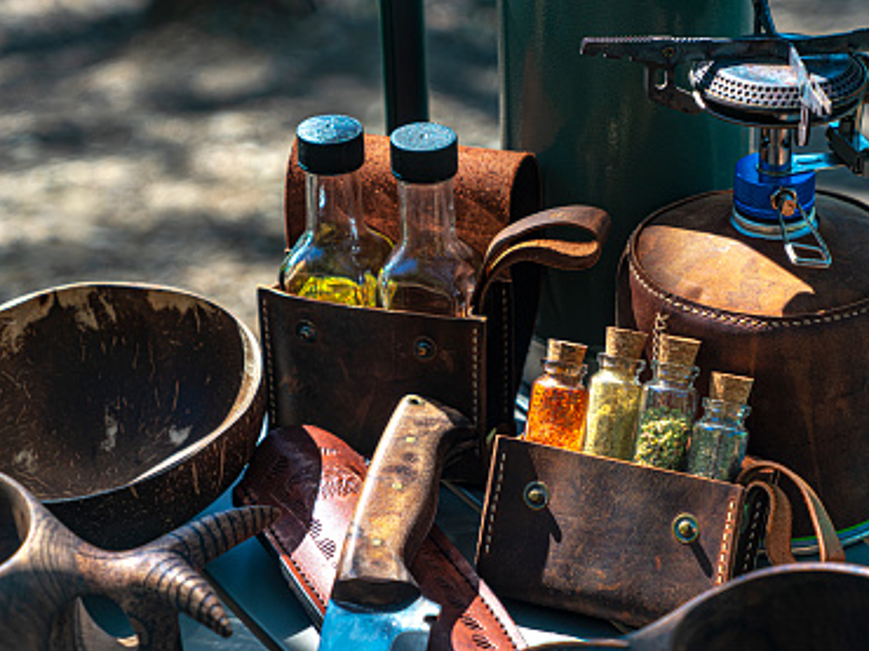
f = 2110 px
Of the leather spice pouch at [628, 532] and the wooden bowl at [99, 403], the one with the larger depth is the wooden bowl.
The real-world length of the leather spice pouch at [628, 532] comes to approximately 12.5 centimeters.
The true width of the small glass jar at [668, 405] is 2.0 centimeters.
